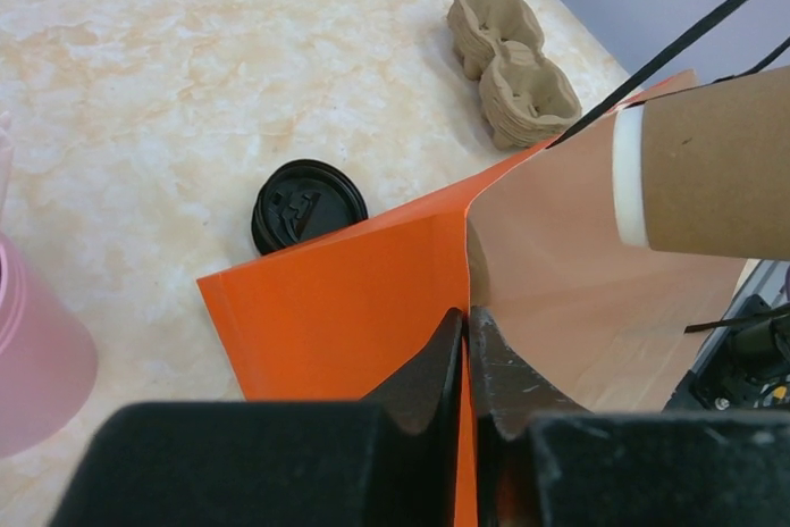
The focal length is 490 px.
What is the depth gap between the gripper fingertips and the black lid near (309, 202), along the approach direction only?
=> 21.9 centimeters
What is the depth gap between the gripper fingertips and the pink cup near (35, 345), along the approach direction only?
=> 4.3 centimeters
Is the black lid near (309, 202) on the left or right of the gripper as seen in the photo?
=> left
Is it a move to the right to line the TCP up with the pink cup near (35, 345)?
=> no
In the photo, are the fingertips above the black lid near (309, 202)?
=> no
